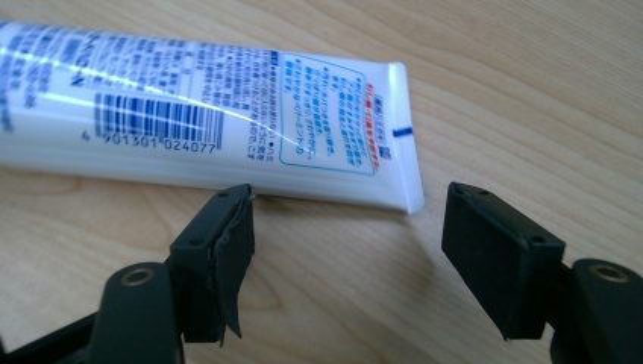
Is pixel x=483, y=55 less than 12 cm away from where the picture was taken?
No.
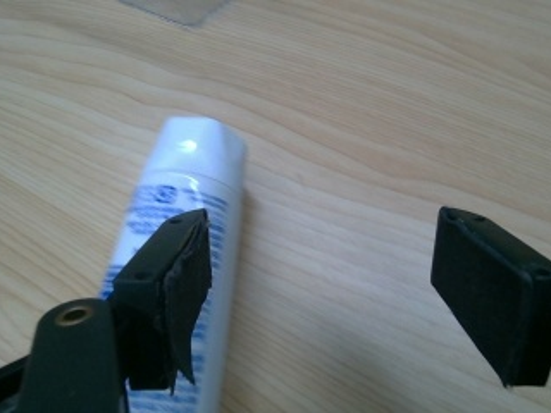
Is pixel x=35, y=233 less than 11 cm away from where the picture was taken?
No.
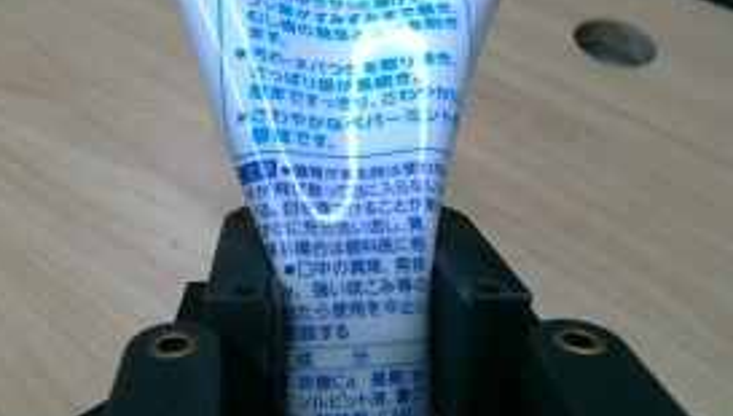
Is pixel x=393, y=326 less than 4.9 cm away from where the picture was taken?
No.
